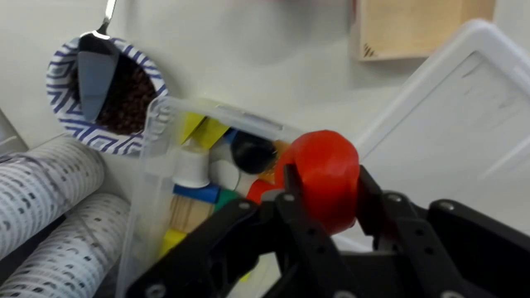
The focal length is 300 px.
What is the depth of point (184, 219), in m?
0.466
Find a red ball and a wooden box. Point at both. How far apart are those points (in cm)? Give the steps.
Red ball: pixel (323, 154), depth ~ 15.4 cm
Wooden box: pixel (402, 28), depth ~ 35.7 cm
Difference across the image ~ 19.5 cm
Depth difference = 35.7 - 15.4 = 20.3 cm
Total distance = sqrt(difference across the image**2 + depth difference**2) = sqrt(19.5**2 + 20.3**2) = 28.1 cm
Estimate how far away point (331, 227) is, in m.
0.154
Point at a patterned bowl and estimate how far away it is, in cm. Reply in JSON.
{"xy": [111, 143], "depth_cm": 40.6}
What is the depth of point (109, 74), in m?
0.361
